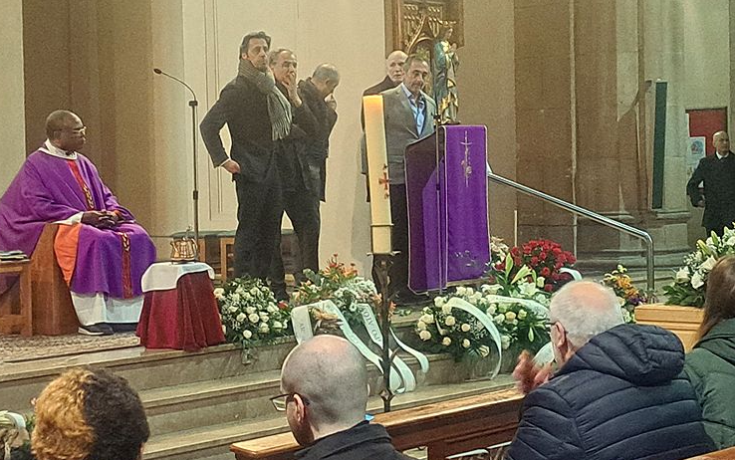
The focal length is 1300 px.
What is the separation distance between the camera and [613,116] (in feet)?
40.9

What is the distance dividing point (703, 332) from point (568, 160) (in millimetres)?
8998

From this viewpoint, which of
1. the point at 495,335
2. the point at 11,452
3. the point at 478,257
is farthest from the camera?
the point at 478,257

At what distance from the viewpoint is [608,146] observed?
1246 cm

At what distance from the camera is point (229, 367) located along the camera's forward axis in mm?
6878

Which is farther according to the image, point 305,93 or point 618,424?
point 305,93

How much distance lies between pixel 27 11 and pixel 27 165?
205 inches

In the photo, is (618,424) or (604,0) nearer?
(618,424)

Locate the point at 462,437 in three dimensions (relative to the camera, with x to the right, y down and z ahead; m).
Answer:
(0.30, 0.65, 4.04)

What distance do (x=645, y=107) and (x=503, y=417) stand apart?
8.80 metres

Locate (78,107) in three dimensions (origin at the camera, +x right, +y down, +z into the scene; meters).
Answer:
(-2.79, -1.19, 12.54)

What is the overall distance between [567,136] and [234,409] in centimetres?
698

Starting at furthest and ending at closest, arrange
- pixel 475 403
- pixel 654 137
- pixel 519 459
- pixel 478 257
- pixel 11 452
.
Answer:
pixel 654 137, pixel 478 257, pixel 11 452, pixel 475 403, pixel 519 459

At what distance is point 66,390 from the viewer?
2263 mm

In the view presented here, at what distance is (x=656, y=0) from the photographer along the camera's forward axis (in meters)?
12.6

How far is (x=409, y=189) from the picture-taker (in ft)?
29.0

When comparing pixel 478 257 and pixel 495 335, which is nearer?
pixel 495 335

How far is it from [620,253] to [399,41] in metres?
3.00

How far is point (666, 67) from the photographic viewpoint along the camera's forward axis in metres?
12.6

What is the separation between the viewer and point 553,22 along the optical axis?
1278 centimetres

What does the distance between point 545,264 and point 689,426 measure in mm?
5585

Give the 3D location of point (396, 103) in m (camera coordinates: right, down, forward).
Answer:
(0.20, -0.88, 9.03)

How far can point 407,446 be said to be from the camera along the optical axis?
387cm
